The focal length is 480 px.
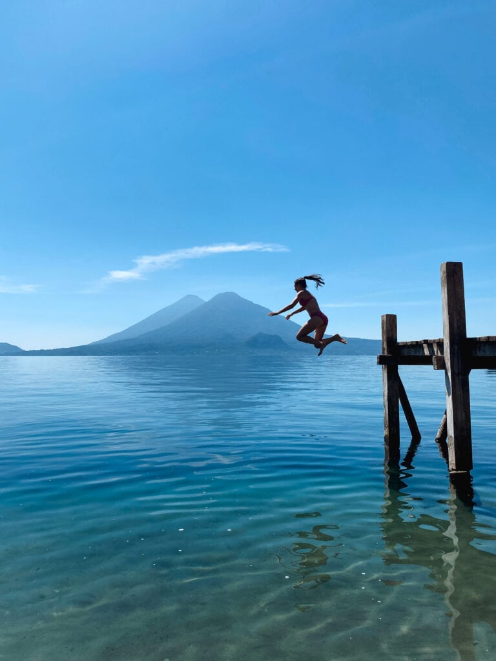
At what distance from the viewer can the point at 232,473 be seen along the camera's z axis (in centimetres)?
1234

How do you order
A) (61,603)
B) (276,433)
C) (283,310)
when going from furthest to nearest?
(276,433), (283,310), (61,603)

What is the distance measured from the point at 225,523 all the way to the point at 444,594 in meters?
3.84

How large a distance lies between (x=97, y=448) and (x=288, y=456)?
6112mm

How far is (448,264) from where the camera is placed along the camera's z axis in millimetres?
10742

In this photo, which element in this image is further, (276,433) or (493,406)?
(493,406)

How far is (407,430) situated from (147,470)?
37.4 ft

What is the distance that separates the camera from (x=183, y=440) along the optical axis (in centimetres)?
1709

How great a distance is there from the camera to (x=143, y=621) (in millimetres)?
5508

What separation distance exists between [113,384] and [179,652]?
4436 centimetres

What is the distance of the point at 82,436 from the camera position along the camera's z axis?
1792 cm

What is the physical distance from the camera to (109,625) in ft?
17.7

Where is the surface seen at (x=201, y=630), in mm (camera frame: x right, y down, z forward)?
(-509, 3311, 5328)

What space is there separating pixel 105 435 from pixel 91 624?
1313 centimetres

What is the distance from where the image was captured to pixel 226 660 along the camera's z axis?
15.8 ft

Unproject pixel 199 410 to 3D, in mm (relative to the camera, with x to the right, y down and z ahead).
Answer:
(-2570, 4238, 25500)

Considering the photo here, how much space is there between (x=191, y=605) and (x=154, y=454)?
9017 millimetres

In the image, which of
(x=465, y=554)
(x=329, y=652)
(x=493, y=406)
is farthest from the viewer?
(x=493, y=406)

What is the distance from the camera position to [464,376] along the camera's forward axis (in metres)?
10.5

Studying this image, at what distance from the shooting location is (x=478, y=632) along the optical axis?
5.26 meters

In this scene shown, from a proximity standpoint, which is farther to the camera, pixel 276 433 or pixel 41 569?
pixel 276 433

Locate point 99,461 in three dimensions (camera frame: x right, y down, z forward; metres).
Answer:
(-4.23, 3.72, 13.76)

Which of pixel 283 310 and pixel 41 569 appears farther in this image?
pixel 283 310
